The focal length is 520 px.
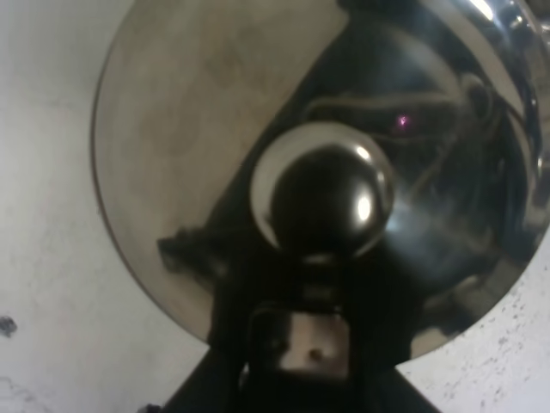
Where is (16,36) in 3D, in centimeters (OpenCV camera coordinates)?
(-9.6, -6.3, 19.7)

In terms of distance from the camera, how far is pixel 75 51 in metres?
0.193

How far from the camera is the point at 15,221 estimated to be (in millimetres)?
211

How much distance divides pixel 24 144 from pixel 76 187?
0.087 ft

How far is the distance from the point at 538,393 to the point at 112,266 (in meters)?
0.163

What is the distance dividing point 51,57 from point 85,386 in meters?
0.132

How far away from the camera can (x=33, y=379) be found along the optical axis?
0.224 metres

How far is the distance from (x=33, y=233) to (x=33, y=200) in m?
0.014

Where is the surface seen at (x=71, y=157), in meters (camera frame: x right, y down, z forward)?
(-0.077, -0.018, 0.201)

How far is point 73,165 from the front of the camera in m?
0.201

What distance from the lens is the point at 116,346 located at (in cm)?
21.2

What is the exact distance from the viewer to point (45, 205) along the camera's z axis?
0.207 m

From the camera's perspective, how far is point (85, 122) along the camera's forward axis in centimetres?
19.6

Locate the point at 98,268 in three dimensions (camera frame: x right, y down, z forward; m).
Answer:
(-0.069, 0.025, 0.207)

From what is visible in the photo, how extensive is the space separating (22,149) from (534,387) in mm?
208

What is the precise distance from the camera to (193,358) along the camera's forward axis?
0.678ft

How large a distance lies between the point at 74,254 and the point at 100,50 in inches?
3.11

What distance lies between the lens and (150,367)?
211mm
